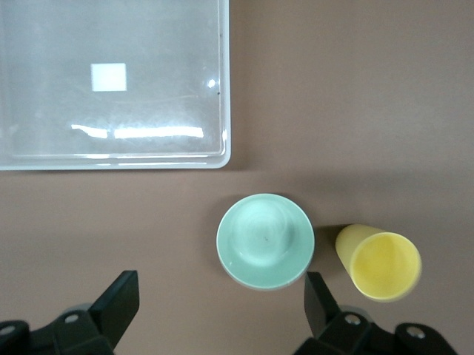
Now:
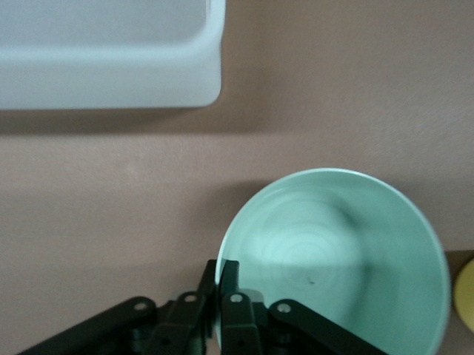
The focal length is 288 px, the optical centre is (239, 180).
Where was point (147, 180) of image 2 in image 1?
[192, 193]
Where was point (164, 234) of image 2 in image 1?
[200, 219]
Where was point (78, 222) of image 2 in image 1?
[159, 213]
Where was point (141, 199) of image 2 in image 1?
[189, 202]
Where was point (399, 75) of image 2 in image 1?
[311, 144]
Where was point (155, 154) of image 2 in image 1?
[196, 181]
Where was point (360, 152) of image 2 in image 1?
[292, 180]
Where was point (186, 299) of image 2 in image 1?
on the gripper
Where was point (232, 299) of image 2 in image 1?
on the gripper
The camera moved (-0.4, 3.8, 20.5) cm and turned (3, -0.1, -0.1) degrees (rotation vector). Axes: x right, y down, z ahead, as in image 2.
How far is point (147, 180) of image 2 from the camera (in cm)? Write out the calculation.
Match in image 1: (192, 193)
Lens distortion: small
Without the rotation = (192, 193) rotated by (-3, 0.1, 0.1) degrees = (192, 208)
Disparity in x = 192 - 147 = 45 px
Pixels from centre = 192 - 239 = -47 px
Depth = (focal length · move right - pixels from centre · move ahead) / disparity = (288 · (-0.4) - (-47) · 20.5) / 45 = (-115.2 - (-963.5)) / 45 = 848.3 / 45 = 18.9 cm
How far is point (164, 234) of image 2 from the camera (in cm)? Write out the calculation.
Match in image 1: (200, 219)
Lens distortion: small
Without the rotation = (200, 219) rotated by (-3, 0.1, 0.1) degrees = (200, 234)
Disparity in x = 200 - 164 = 36 px
Pixels from centre = 200 - 239 = -39 px
Depth = (focal length · move right - pixels from centre · move ahead) / disparity = (288 · (-0.4) - (-39) · 20.5) / 36 = (-115.2 - (-799.5)) / 36 = 684.3 / 36 = 19.0 cm
